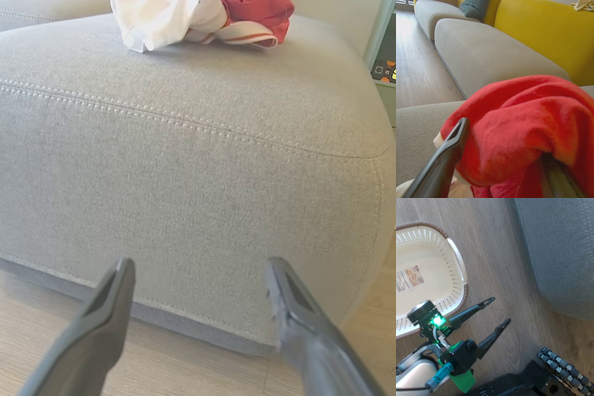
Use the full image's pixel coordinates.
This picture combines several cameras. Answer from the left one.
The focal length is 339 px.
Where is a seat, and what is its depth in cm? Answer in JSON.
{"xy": [157, 161], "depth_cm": 30.5}
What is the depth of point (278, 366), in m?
0.490
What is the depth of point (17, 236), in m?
0.406
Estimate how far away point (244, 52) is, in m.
0.390
